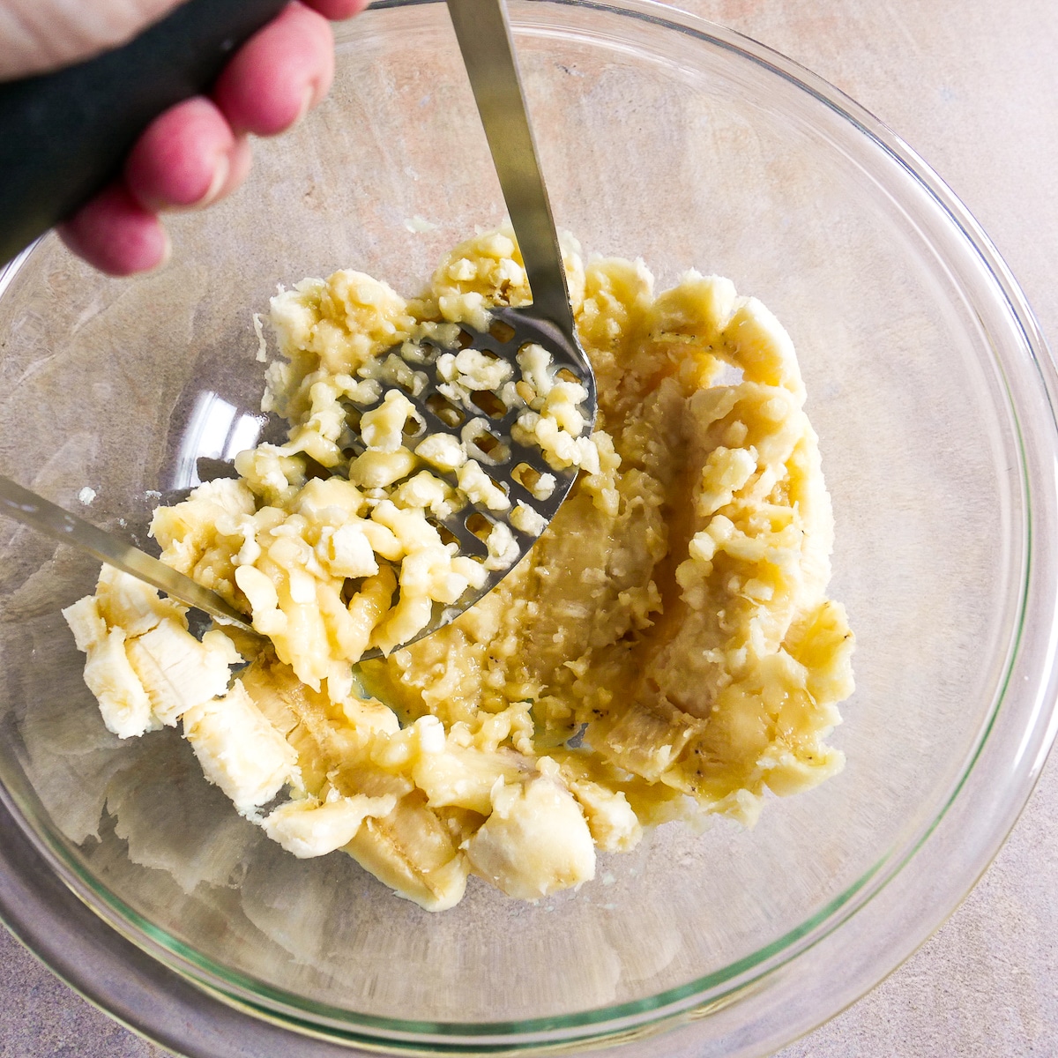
Input: Find the depth of the mashed banana located at column 552, row 651. (Unit: centimetres) Use a full sentence.
Output: The mashed banana located at column 552, row 651 is at a depth of 30.0 cm.
Input: How far is the mashed banana located at column 552, row 651 away from the point at column 704, row 351 (centimetres)? Use a full sentence.
Output: The segment joining the mashed banana located at column 552, row 651 and the point at column 704, row 351 has a length of 7.5 cm.
Input: Estimate the distance from the camera to the point at column 369, row 398. (Unit: centimetres) Use a full sentence.
Output: Seen from the camera, the point at column 369, row 398 lies at a depth of 29.3 cm.
Input: What depth does the camera see the point at column 783, row 742 at (centimetres)? Use a full sentence.
Output: From the viewpoint of this photo, the point at column 783, row 742 is 26.4 cm away.
Input: How far is the point at column 704, row 351 from where the picture was taken (centimetres)? Use a full sentence.
Output: From where the picture was taken, the point at column 704, row 351 is about 29.1 cm away.
Input: How far away does the point at column 202, row 515 sit from the point where this was shot (centimetres)? Use a full sentence.
Output: Measured from the camera, the point at column 202, row 515 is 27.7 cm away.
